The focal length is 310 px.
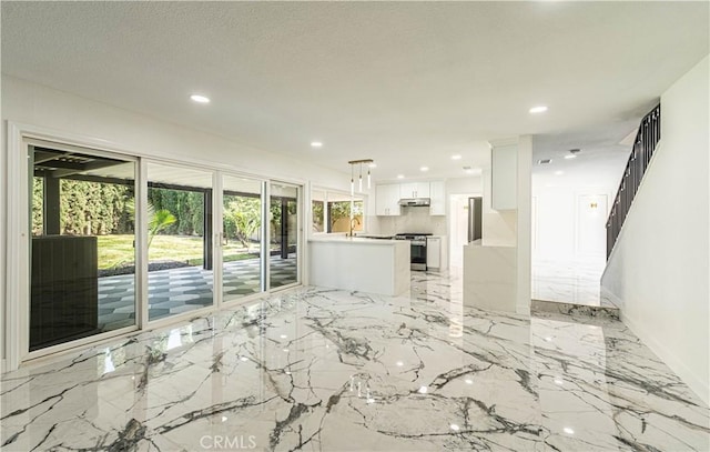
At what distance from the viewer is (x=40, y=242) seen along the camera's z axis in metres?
2.80

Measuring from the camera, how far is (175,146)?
12.3 ft

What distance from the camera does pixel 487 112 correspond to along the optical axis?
328 centimetres

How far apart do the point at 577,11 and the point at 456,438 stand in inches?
96.0

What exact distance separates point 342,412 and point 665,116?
3.66 meters

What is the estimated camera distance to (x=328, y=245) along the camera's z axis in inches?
227

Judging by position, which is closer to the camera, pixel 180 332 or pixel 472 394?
pixel 472 394

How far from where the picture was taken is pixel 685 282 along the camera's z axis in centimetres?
246

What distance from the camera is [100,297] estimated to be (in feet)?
10.8

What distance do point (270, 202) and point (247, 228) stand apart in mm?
589

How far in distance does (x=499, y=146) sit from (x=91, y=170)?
4.81 meters

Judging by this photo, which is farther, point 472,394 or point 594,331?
point 594,331

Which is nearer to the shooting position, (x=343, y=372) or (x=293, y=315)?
(x=343, y=372)

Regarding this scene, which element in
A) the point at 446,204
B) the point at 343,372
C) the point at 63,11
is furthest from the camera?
the point at 446,204

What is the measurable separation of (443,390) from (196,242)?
352 cm

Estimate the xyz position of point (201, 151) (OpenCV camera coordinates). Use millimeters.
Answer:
(-1983, -959, 4047)

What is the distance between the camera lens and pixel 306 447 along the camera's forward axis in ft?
5.56

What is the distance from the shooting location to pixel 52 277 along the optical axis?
2918 millimetres

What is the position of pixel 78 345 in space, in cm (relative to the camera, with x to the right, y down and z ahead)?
(-266, 115, 301)

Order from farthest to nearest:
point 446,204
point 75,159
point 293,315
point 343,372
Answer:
point 446,204 > point 293,315 > point 75,159 > point 343,372

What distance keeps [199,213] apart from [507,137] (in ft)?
13.9

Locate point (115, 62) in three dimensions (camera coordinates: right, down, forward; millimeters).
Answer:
(-1749, -1193, 2295)

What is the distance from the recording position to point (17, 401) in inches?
83.6
